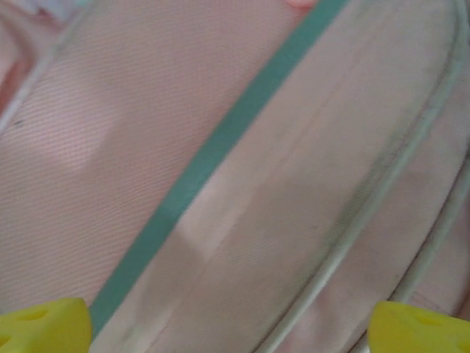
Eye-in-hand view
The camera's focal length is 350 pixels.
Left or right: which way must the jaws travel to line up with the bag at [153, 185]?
left
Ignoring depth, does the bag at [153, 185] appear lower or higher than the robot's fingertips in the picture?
higher
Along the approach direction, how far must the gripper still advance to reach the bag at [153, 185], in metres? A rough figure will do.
approximately 0.06 m
